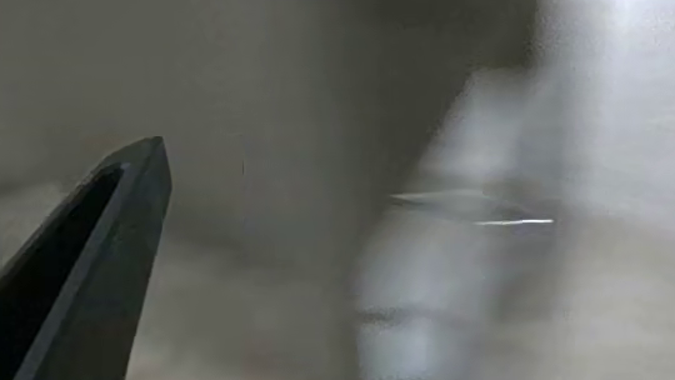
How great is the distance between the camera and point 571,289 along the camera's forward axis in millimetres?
1073

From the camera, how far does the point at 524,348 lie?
1015 millimetres

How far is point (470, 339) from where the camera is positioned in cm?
103.1

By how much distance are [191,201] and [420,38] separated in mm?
207

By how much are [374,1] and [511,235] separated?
66.1 cm

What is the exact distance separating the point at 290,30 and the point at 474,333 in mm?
796

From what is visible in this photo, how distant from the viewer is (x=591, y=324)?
1.030 meters

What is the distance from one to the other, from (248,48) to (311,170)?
0.223ft

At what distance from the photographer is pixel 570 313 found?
1.046m

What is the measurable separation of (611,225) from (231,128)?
91.9cm

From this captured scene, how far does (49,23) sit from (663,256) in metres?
0.958

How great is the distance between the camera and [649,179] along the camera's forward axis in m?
1.208

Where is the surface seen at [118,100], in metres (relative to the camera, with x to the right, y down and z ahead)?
(-0.095, -0.039, 0.365)

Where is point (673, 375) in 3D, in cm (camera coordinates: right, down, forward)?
(41.3, 22.8, 96.4)

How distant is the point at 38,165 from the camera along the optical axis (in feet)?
1.445

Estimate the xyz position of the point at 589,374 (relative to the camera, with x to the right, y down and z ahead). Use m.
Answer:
(0.312, 0.228, 0.979)

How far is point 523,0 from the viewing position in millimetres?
595

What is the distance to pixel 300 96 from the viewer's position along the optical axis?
0.326 m
